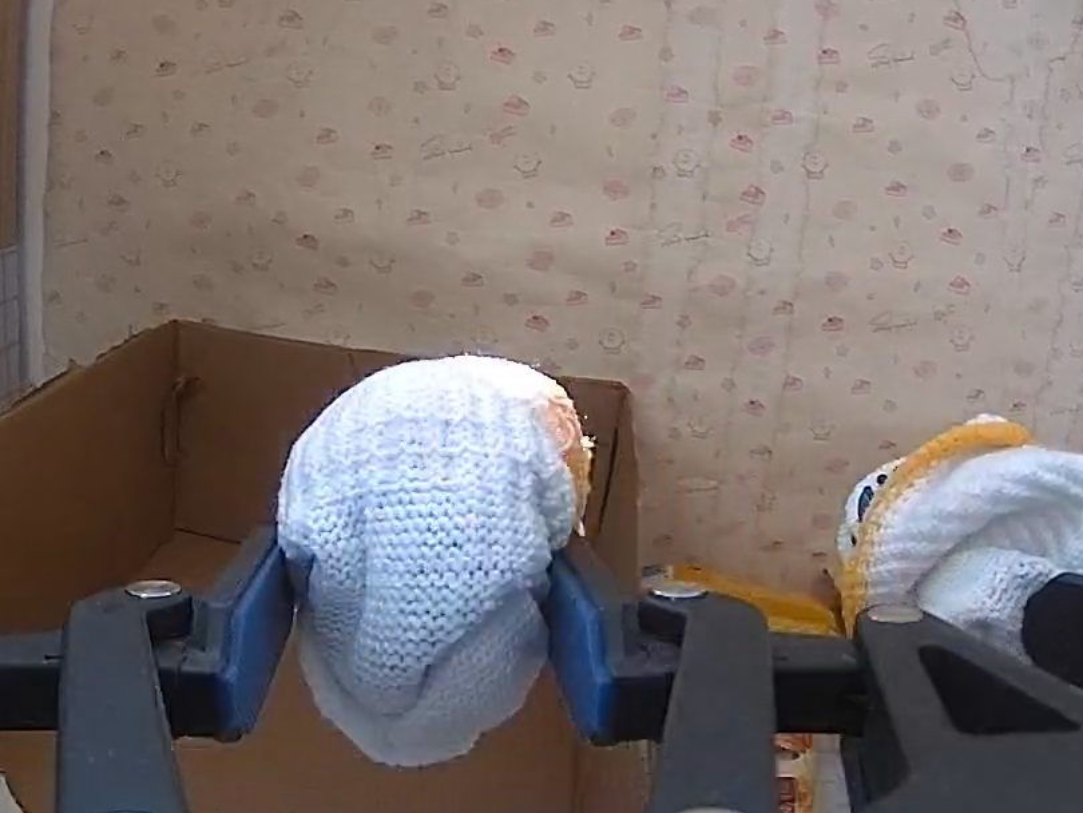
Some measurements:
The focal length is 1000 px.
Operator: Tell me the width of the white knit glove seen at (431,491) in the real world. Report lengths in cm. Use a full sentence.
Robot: To grasp the white knit glove seen at (431,491), the gripper must open about 3.5 centimeters.
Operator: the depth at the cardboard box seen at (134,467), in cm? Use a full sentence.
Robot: The camera is separated from the cardboard box seen at (134,467) by 44.7 centimeters.
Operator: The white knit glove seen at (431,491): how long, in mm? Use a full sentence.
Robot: In real life, the white knit glove seen at (431,491) is about 59 millimeters long.
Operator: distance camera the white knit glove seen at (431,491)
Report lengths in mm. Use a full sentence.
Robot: From the lens, the white knit glove seen at (431,491) is about 127 millimeters away.
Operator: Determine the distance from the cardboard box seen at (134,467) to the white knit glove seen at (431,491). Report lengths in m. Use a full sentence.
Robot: The actual distance between the cardboard box seen at (134,467) and the white knit glove seen at (431,491) is close to 0.350 meters.
